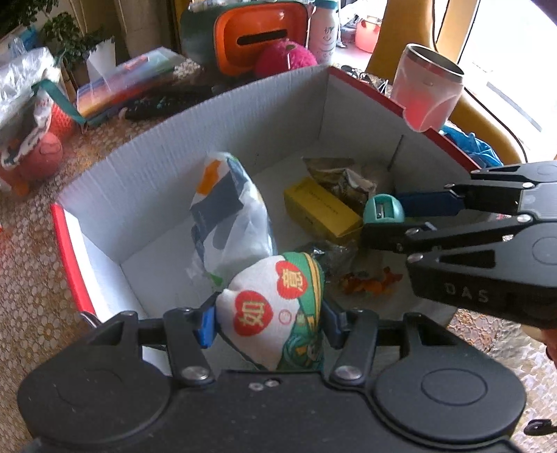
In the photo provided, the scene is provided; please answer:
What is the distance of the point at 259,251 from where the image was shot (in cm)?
15.1

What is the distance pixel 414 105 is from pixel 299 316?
266 mm

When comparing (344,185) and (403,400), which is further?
(344,185)

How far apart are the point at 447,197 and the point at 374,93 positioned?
0.124 m

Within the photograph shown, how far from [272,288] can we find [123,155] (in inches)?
5.48

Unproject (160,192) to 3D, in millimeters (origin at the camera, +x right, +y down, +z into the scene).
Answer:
(-96, -38, 205)

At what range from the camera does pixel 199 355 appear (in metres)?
0.067

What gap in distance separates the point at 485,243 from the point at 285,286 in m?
0.097

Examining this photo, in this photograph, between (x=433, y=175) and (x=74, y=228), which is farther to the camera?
(x=433, y=175)

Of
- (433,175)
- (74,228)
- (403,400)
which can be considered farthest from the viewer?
(433,175)

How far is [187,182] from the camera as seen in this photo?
22.0 centimetres

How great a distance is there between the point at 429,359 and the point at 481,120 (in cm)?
79.5

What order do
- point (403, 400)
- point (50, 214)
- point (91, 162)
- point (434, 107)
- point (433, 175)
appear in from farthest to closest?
point (91, 162)
point (50, 214)
point (434, 107)
point (433, 175)
point (403, 400)

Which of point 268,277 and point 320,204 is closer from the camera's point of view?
point 268,277

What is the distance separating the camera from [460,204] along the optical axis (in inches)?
5.31

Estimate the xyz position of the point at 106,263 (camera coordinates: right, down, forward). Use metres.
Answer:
(-0.141, 0.022, 0.187)

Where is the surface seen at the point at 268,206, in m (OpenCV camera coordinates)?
(-0.005, -0.031, 0.260)

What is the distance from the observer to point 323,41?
1.137 ft

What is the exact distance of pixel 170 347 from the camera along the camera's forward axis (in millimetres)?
70

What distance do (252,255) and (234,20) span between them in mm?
358

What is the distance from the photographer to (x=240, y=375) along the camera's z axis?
6.0 cm

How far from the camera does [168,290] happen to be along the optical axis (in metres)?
0.216

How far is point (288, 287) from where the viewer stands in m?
0.125
